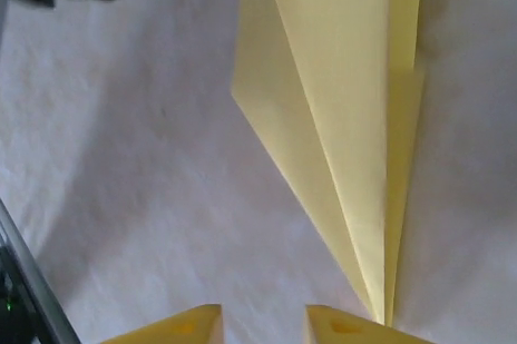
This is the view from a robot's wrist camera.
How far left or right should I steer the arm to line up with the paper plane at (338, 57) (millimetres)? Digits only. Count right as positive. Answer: 30
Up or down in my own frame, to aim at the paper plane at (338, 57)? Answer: up
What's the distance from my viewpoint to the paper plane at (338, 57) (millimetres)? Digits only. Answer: 173
